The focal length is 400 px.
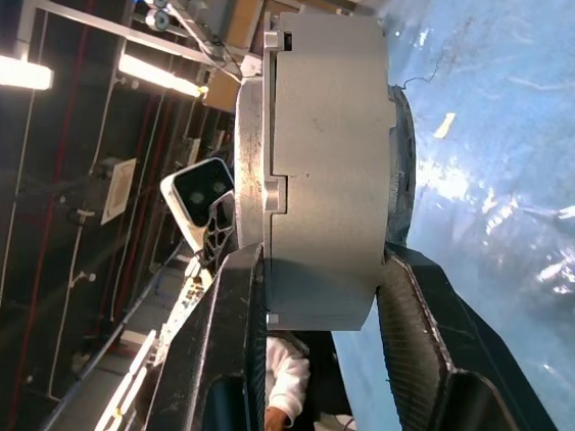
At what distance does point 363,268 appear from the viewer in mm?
90

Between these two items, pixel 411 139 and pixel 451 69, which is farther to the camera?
pixel 451 69

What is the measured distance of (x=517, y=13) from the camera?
33.9 centimetres

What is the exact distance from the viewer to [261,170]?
0.299ft

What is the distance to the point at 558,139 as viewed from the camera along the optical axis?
0.788ft

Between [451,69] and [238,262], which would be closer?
[238,262]

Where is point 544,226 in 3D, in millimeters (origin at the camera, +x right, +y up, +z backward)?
(142, -6, -227)

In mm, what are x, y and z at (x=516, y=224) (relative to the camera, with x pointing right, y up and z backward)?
(139, -5, -250)

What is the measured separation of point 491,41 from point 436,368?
15.22 inches

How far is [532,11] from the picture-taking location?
31.7 centimetres

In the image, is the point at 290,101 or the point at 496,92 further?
the point at 496,92

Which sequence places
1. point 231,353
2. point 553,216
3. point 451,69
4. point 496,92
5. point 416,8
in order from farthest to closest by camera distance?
point 416,8 > point 451,69 > point 496,92 > point 553,216 > point 231,353

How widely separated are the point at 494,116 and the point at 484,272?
129 millimetres

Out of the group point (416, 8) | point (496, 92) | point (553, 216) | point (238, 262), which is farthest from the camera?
point (416, 8)

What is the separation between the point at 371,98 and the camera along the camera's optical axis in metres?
0.088

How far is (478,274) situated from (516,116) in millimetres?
115

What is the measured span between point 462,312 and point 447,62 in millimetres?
446

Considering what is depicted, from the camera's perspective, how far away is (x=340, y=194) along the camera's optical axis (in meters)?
0.086

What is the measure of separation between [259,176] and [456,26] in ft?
1.525

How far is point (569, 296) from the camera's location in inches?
7.70

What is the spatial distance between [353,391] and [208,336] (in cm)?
37.2

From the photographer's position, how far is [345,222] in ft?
0.286

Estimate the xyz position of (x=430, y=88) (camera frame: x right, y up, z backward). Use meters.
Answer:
(0.167, 0.148, -0.477)
